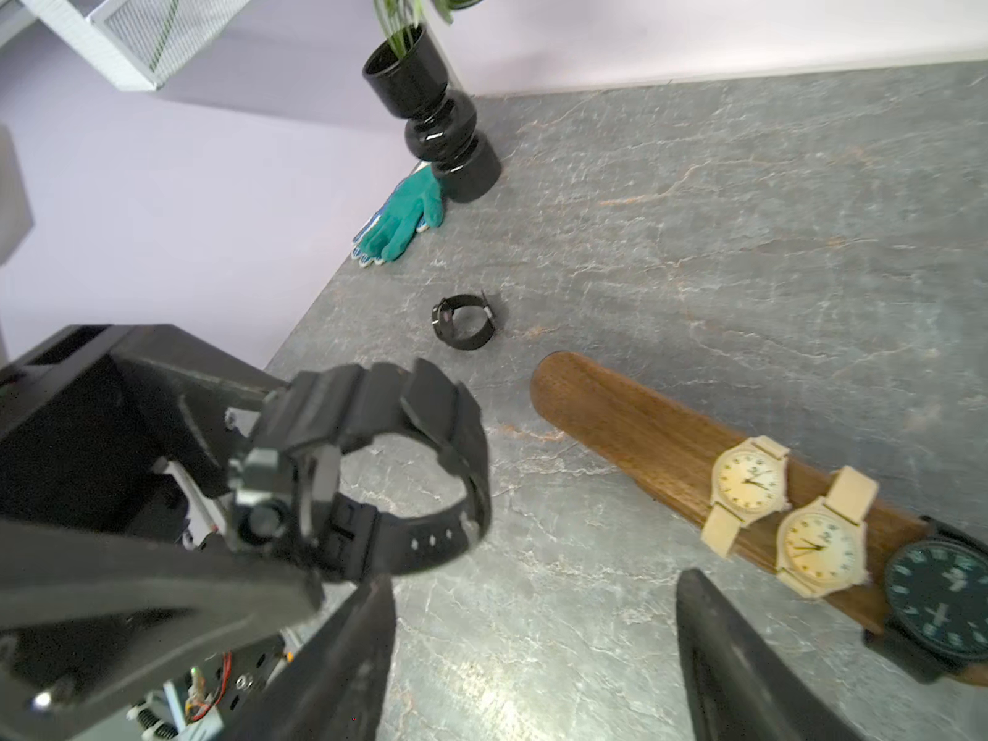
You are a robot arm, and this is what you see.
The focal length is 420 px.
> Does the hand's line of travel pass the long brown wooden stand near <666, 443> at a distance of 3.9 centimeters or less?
No
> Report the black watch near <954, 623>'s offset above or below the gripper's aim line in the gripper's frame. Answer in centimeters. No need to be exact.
7 centimeters down
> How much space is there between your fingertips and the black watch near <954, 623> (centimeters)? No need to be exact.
About 18 centimeters
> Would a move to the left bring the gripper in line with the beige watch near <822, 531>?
No
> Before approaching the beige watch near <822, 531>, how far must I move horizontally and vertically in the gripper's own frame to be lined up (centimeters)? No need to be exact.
13 centimeters to the right, 6 centimeters down
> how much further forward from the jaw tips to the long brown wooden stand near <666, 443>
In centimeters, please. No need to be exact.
About 13 centimeters
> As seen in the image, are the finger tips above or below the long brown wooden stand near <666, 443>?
Below
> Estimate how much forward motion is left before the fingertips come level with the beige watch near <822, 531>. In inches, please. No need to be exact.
About 3 inches
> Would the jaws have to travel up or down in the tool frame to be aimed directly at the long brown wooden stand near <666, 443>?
Down
